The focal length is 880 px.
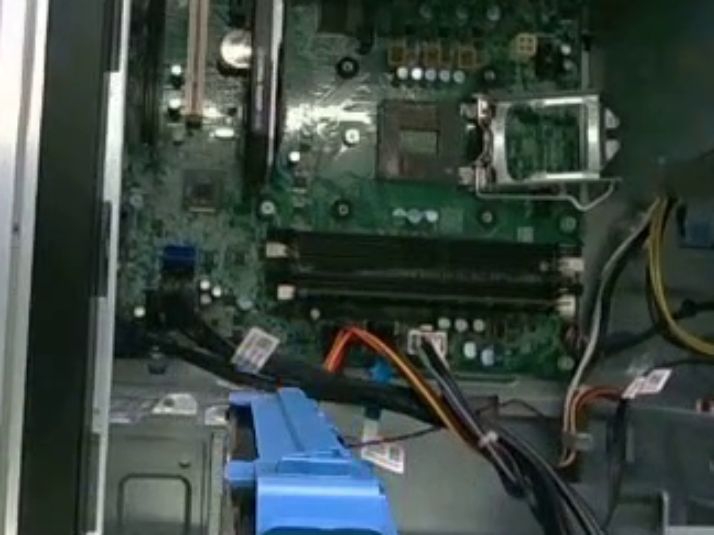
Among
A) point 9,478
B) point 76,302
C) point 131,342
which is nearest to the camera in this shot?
point 76,302

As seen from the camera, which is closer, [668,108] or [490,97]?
[668,108]

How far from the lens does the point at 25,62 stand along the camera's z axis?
0.450 m

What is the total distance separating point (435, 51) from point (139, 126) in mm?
156

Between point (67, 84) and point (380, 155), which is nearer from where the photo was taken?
point (67, 84)

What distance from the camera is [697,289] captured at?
492 mm

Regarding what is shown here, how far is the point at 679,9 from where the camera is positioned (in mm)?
405

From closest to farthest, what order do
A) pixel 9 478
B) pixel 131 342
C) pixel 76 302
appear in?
pixel 76 302 → pixel 131 342 → pixel 9 478

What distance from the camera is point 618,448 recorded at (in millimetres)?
396

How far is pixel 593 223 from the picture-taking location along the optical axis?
486 mm

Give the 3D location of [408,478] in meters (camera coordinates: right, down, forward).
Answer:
(0.026, 0.111, 0.463)

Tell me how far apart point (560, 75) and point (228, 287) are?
8.15 inches

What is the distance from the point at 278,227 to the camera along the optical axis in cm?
42.9

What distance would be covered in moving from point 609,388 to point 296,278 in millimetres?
160

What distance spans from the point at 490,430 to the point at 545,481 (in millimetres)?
32

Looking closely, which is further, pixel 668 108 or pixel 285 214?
pixel 285 214

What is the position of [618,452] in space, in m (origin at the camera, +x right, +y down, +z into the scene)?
(0.112, 0.081, 0.395)

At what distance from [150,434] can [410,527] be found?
5.67 inches

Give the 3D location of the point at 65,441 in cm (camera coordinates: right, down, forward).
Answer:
(-9.2, 5.5, 26.7)

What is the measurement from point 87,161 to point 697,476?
26.0cm

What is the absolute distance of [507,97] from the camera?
0.465 meters

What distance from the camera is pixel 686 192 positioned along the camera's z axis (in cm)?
46.1

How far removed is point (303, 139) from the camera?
0.452 m
